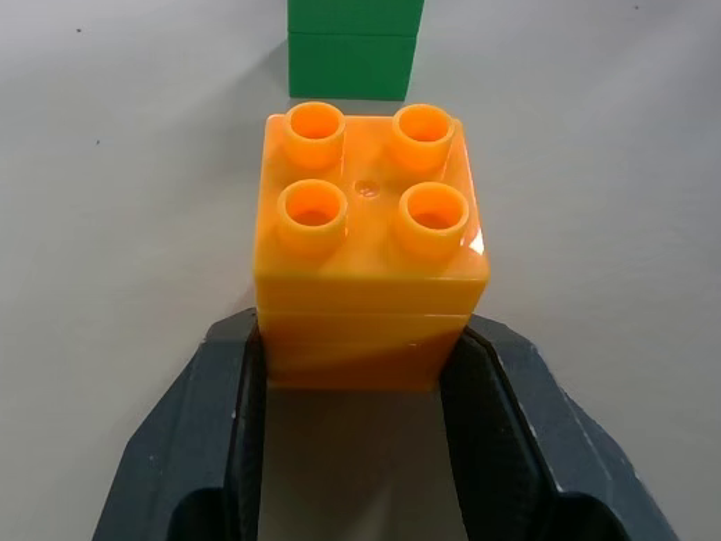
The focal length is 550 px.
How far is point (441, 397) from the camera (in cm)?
9.7
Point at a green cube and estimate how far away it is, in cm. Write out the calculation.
Position in the image: (359, 14)
Edges: (287, 29), (418, 29)
Span in pixels = 418 - 287 = 131 px
True span: about 3.2 cm
Distance = focal length * true span / span in pixels = 550 * 3.2 / 131 = 13.4 cm
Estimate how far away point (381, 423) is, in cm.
8.9
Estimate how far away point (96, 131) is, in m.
0.145
